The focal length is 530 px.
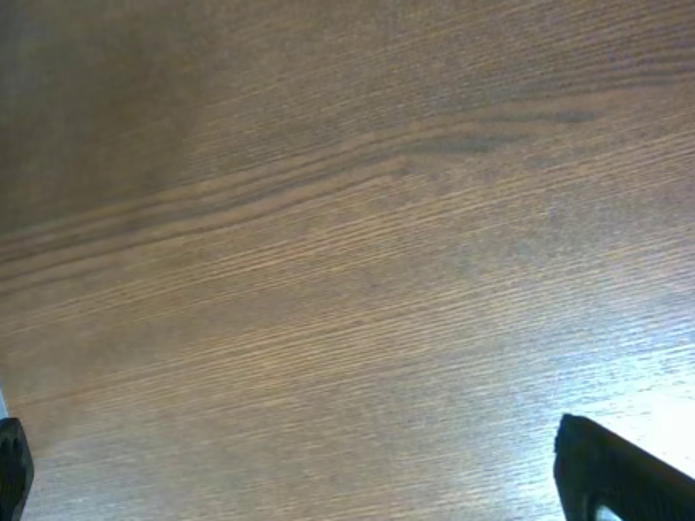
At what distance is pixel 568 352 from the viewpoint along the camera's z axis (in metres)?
0.29

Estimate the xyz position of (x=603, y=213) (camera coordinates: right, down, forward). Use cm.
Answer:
(13.2, -2.4, 29.0)

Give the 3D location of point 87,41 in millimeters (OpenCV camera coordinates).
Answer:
(-155, -131, 293)

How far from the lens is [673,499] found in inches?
2.88

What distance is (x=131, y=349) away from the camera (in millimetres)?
295

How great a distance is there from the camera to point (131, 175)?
29.3 cm

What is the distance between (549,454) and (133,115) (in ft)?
0.98

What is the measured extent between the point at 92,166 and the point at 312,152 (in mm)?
131

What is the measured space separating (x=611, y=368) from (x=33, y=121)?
35.5 centimetres

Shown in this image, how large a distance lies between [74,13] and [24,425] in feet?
0.82

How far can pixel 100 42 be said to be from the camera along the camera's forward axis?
29.3cm

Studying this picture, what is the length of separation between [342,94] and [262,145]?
0.05 m

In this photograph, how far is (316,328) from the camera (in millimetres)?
293

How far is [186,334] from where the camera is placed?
0.29 meters

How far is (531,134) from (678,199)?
8.0 cm

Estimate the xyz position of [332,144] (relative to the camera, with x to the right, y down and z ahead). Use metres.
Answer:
(-0.009, -0.064, 0.292)

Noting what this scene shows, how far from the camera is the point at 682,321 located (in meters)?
0.29

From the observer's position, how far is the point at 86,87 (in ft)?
0.96
